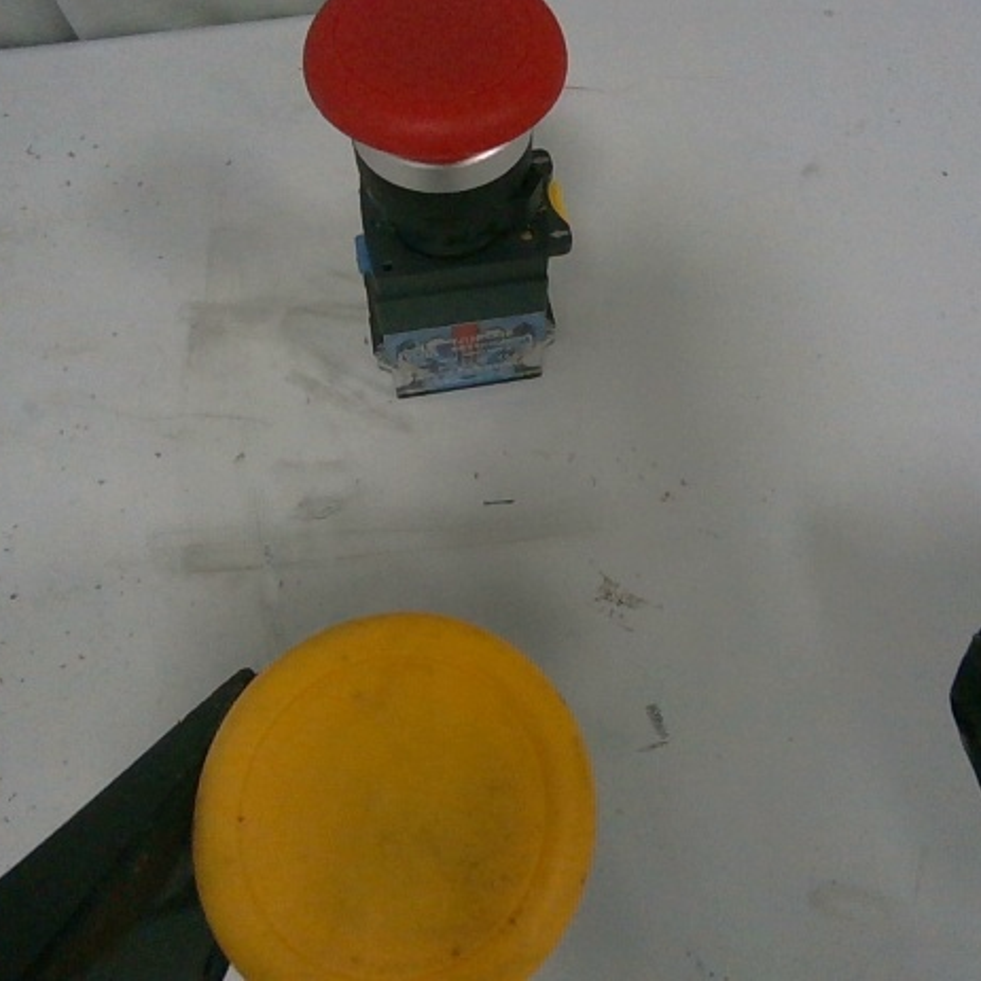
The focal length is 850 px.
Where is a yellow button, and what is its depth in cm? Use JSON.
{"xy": [395, 797], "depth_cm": 7.4}
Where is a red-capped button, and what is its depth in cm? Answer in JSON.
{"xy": [437, 60], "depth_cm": 12.1}
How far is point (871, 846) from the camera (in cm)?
14.9
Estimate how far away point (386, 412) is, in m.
0.18
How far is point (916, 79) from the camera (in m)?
0.22
